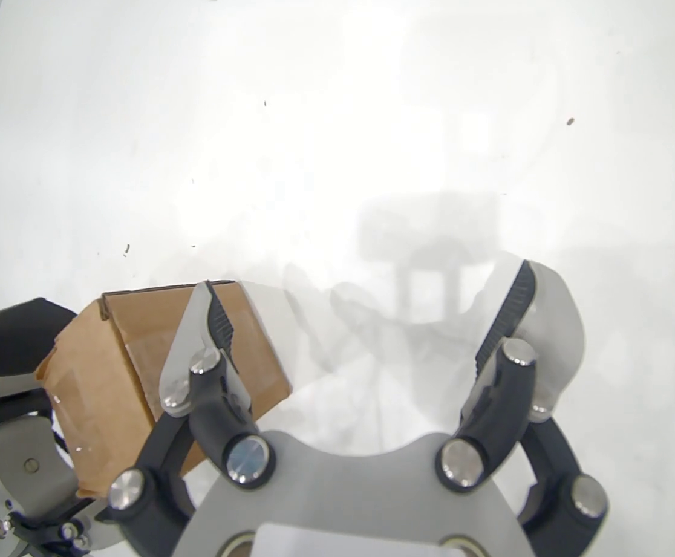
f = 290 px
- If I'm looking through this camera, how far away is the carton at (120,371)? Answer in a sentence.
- The photo places the carton at (120,371) at a depth of 12.0 centimeters.
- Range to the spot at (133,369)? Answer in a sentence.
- Relative to the camera, the spot at (133,369) sits at a depth of 12.0 centimeters.
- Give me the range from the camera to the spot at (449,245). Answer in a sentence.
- Relative to the camera, the spot at (449,245) sits at a depth of 14.4 centimeters.
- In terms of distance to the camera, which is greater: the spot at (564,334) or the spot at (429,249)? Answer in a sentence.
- As for the spot at (564,334) and the spot at (429,249), the farther away is the spot at (429,249).
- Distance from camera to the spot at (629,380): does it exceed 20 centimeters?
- Nope
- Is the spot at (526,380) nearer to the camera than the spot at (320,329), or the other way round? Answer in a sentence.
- The spot at (320,329) and the spot at (526,380) differ in depth, and the closer of them is the spot at (526,380).
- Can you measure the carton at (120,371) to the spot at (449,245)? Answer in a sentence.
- The spot at (449,245) lies at a distance from the carton at (120,371) of about 15.9 centimeters.
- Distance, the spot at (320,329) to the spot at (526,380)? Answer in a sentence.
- distance from the spot at (320,329) to the spot at (526,380) is roughly 12.1 centimeters
